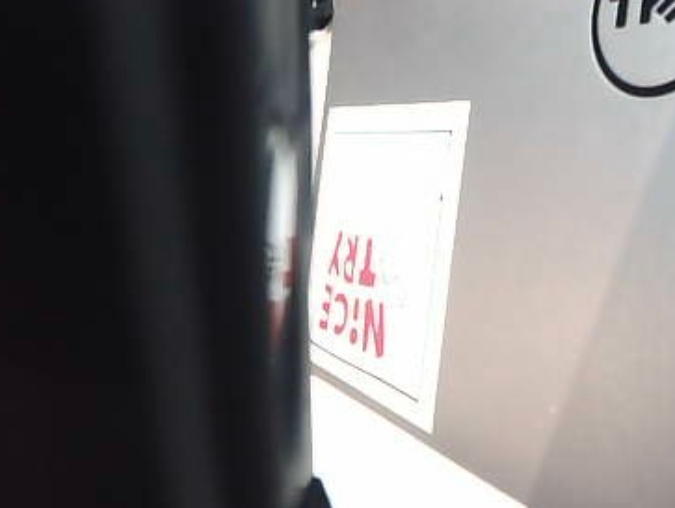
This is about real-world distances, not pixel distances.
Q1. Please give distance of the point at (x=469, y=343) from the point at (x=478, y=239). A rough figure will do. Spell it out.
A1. three centimetres

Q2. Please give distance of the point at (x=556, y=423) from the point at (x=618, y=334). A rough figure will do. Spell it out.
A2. three centimetres

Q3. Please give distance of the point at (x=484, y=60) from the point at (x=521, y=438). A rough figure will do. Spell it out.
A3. ten centimetres

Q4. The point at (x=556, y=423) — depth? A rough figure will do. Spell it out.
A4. nineteen centimetres

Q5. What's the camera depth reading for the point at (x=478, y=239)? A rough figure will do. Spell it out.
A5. twenty-two centimetres

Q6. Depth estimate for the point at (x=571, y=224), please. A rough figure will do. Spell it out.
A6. nineteen centimetres

